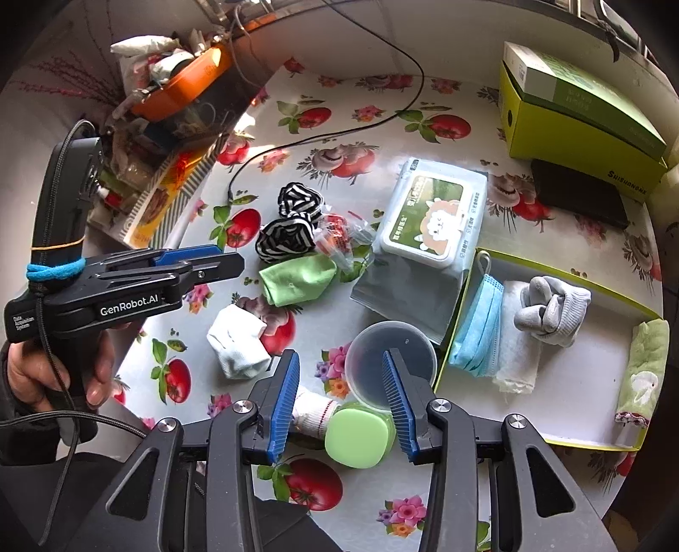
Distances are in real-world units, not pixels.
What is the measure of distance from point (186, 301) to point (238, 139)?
311mm

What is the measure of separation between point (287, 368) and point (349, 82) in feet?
1.89

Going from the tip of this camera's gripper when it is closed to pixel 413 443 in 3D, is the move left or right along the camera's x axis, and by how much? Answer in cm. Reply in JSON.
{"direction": "right", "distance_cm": 2.1}

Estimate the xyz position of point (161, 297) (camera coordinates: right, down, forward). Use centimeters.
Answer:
(-9.4, 0.5, 11.5)

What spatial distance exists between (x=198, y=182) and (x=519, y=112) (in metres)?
0.58

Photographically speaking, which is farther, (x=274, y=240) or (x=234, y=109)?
(x=234, y=109)

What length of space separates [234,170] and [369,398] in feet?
1.44

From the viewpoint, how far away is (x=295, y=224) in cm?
27.7

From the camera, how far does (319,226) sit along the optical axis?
0.954 feet

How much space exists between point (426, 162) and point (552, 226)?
17.3 cm

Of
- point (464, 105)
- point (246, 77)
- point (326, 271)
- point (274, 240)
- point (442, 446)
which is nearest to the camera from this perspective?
point (442, 446)

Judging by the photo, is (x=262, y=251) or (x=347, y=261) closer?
(x=347, y=261)

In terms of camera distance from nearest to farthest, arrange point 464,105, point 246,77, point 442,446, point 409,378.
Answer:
point 442,446, point 409,378, point 464,105, point 246,77

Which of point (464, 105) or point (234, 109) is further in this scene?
point (234, 109)

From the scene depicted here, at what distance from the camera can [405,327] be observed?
0.19 metres

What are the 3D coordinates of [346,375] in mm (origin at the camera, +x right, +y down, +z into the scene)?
(6, 67, 195)

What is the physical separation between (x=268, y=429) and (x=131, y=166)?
2.578ft

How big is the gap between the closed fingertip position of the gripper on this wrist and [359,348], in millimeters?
72

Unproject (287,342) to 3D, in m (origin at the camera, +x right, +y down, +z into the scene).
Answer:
(-0.057, 0.061, 0.285)

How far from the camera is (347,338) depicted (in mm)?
266

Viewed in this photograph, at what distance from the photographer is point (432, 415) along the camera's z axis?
0.243ft

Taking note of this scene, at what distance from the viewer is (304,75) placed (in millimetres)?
426

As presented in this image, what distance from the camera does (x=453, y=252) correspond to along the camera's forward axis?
0.629 feet

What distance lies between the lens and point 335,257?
27.3cm

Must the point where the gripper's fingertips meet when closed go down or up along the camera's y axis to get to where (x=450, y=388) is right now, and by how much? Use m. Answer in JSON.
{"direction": "down", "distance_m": 0.057}

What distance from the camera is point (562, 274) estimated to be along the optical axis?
0.18 metres

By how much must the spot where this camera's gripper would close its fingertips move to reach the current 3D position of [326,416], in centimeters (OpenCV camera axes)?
(-1.2, 7.6, 8.0)
